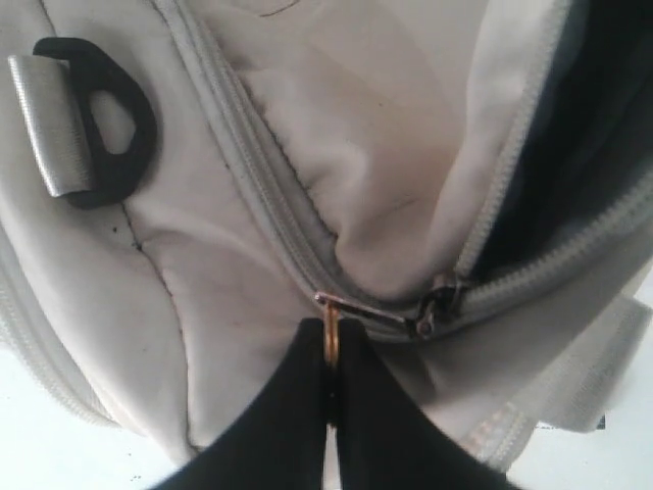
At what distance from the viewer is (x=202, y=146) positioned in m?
0.17

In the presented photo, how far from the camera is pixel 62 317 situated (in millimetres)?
152

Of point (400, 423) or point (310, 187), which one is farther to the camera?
point (310, 187)

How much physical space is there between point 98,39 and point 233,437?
0.494 feet

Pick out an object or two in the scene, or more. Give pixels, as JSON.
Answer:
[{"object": "small metal zipper pull ring", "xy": [329, 331]}]

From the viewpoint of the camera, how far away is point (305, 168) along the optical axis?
0.16 meters

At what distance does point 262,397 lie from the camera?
0.275 feet

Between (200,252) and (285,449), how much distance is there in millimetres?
104

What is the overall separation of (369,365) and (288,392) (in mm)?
17

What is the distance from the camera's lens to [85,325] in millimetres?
151

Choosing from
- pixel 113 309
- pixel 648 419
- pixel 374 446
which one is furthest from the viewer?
pixel 648 419

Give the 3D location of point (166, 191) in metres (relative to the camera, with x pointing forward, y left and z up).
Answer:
(0.166, 0.052, 0.010)

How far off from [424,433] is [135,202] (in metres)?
0.13

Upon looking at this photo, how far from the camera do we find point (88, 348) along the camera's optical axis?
15.0 cm

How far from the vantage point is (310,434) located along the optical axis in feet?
0.24

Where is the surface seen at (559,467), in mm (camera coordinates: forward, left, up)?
(260, -120, -125)

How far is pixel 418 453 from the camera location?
6.7 centimetres

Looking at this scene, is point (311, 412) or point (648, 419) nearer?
point (311, 412)
